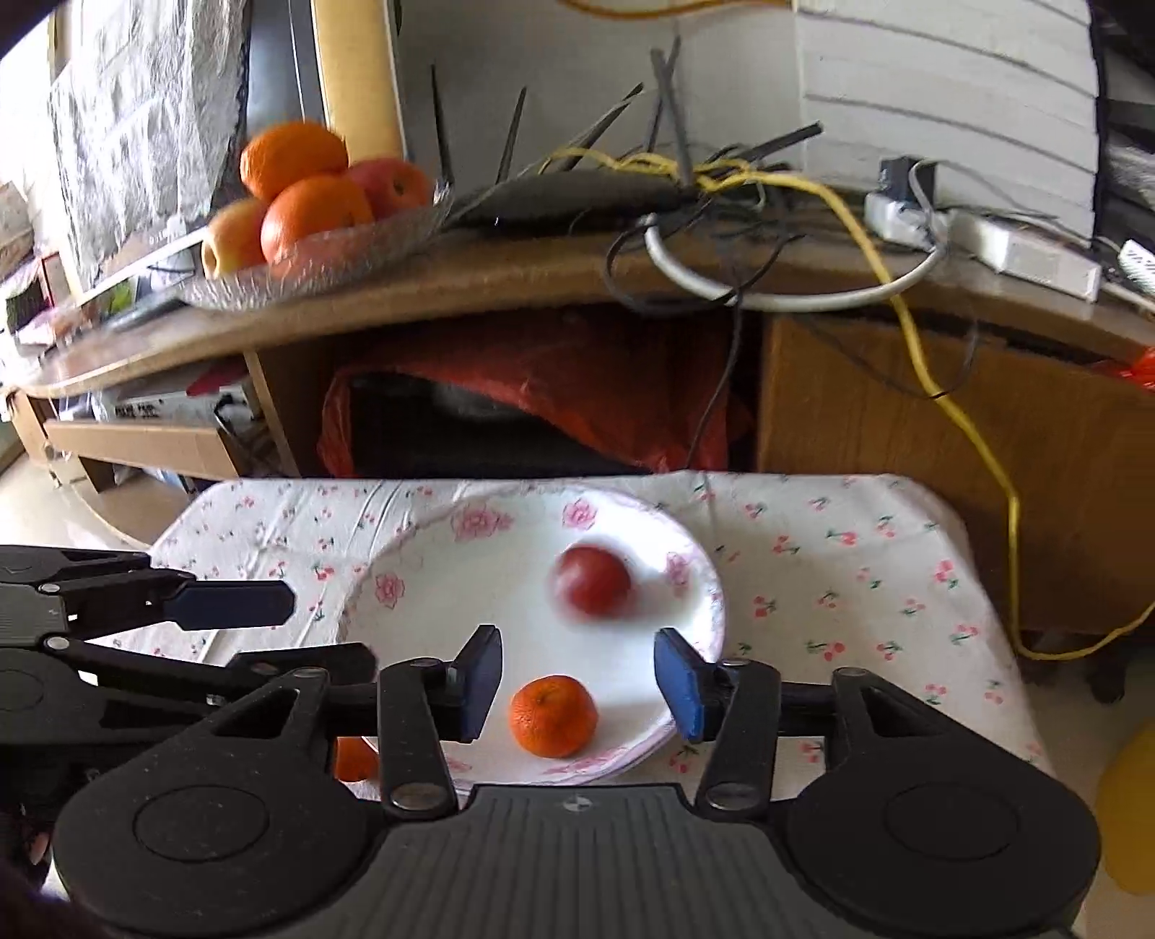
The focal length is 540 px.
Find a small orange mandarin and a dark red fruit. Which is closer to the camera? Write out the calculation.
Small orange mandarin: pixel (553, 716), depth ~ 19.0 cm
Dark red fruit: pixel (594, 580), depth ~ 25.1 cm
Compare the depths: 19.0 < 25.1
Answer: small orange mandarin
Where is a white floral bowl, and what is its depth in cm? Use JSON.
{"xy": [405, 578], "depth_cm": 27.4}
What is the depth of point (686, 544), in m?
0.257
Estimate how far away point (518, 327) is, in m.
0.420
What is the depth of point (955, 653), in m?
0.210
